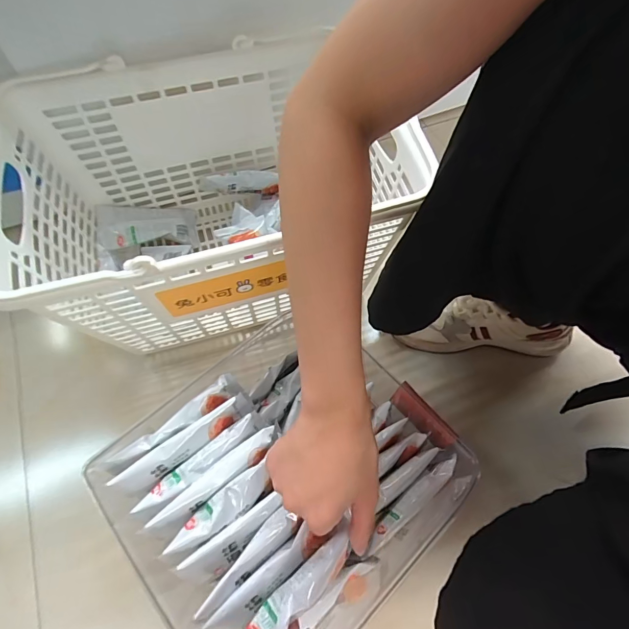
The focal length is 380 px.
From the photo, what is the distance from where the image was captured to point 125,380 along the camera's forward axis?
0.517m

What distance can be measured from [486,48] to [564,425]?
0.479m

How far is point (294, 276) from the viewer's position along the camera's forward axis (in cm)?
27.5

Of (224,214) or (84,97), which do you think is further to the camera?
(224,214)

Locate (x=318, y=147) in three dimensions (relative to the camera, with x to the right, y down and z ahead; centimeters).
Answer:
(0.3, -10.9, 25.0)

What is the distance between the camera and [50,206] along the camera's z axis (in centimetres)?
46.4

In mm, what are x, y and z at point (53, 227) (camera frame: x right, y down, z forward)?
(-314, -104, 461)

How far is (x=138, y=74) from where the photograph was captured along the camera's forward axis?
463 mm

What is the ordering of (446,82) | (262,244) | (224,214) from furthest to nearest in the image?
(224,214) > (262,244) > (446,82)

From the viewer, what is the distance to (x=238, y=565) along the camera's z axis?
30.4cm

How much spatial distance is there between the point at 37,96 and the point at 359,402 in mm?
509

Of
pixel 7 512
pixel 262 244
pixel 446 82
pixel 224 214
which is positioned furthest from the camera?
pixel 224 214

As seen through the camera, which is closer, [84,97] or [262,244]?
[262,244]

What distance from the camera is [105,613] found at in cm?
40.3

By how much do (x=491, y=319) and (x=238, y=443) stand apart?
1.095ft

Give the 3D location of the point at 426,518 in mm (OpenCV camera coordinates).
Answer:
(117, 212, 385)

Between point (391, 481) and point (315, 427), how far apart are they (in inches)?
6.57

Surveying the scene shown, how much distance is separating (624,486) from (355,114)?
0.372 m

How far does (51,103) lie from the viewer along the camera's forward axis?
46.0 centimetres

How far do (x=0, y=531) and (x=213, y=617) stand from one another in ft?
1.002

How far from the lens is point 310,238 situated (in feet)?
0.856

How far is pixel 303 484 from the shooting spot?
0.273m

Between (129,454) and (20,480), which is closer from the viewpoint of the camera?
(129,454)
